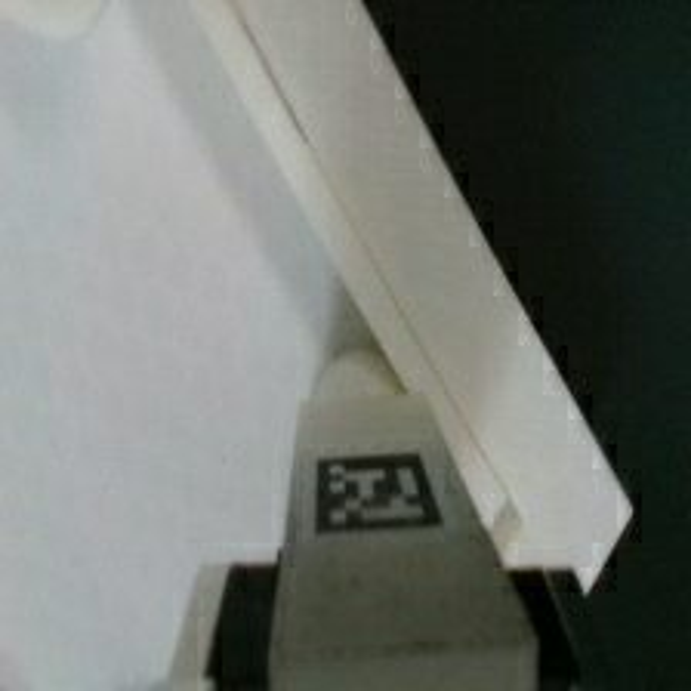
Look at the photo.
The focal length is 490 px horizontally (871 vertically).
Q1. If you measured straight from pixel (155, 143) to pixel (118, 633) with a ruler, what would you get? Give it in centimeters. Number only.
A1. 8.4

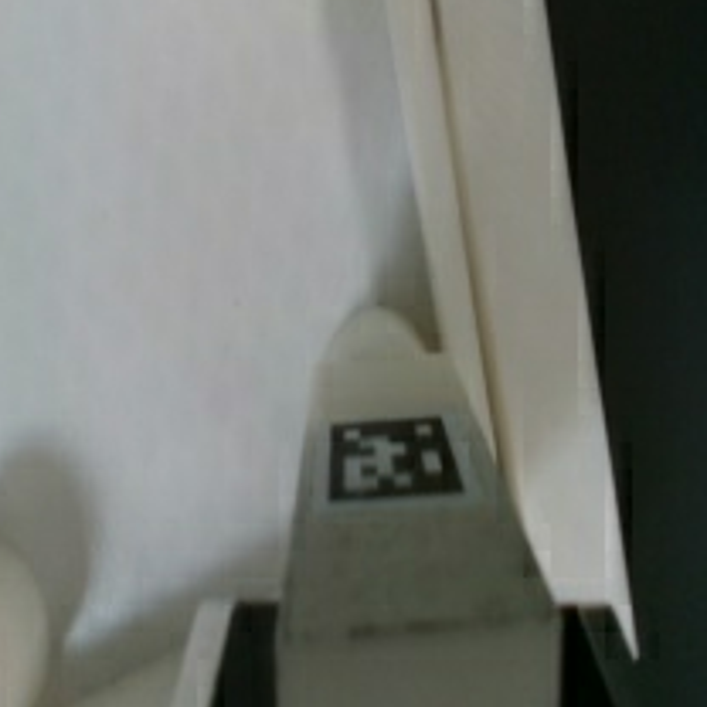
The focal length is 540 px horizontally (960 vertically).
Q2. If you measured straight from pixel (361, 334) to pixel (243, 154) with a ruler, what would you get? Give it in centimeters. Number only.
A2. 3.9

